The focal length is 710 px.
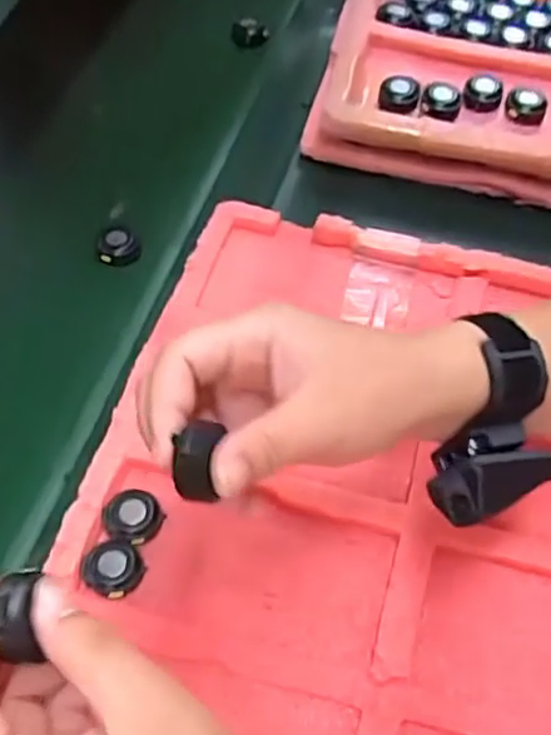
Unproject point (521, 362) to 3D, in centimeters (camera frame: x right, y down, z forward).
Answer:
(11.1, -0.1, 31.6)

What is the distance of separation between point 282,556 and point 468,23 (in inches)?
18.17

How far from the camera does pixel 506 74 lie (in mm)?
588

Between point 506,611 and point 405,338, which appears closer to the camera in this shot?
point 405,338

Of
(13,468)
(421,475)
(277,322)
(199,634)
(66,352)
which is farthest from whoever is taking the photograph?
(66,352)

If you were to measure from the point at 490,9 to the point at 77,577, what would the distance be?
1.800 feet

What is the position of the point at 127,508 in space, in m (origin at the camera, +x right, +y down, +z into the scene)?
(-0.078, 0.079, 0.384)

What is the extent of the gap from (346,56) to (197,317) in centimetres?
27.8

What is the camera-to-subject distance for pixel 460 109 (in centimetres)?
55.8

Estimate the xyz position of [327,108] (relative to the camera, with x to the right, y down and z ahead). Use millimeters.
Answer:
(41, -182, 558)

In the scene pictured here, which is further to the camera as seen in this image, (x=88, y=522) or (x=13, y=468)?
(x=13, y=468)

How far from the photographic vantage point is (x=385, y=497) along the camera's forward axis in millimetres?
391

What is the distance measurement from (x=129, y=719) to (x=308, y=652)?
0.164m

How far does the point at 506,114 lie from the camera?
0.562 meters

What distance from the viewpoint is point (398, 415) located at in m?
0.282

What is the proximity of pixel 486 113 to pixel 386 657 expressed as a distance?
0.415 meters

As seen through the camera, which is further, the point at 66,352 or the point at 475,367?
the point at 66,352

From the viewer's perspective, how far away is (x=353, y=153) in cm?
57.2

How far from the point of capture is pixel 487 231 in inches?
22.90

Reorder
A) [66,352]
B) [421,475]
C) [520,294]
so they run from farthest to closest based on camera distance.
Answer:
[66,352]
[520,294]
[421,475]

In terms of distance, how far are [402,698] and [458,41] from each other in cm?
50.0

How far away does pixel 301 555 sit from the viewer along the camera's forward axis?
0.385 metres

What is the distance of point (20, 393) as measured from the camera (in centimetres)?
60.0
